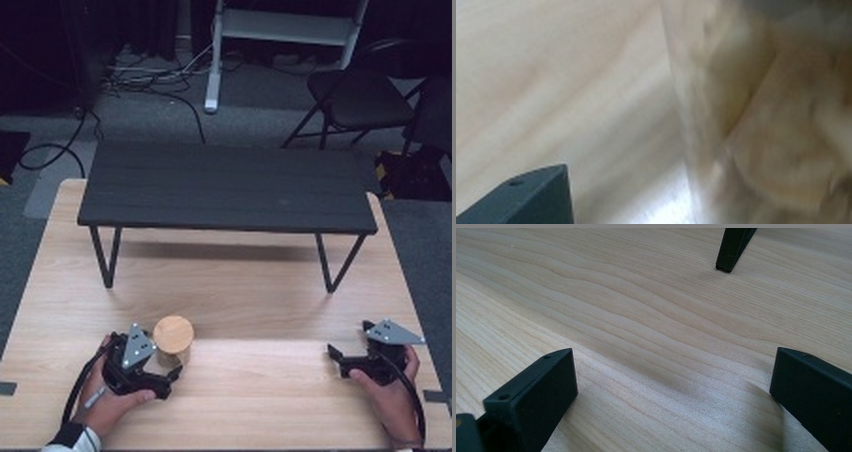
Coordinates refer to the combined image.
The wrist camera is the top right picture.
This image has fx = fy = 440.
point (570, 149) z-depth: 15.4 centimetres
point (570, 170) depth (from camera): 14.4 centimetres
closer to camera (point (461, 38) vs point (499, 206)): point (499, 206)
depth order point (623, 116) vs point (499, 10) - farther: point (499, 10)
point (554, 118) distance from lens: 16.5 centimetres
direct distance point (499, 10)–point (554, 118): 7.2 centimetres
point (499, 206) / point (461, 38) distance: 14.0 centimetres
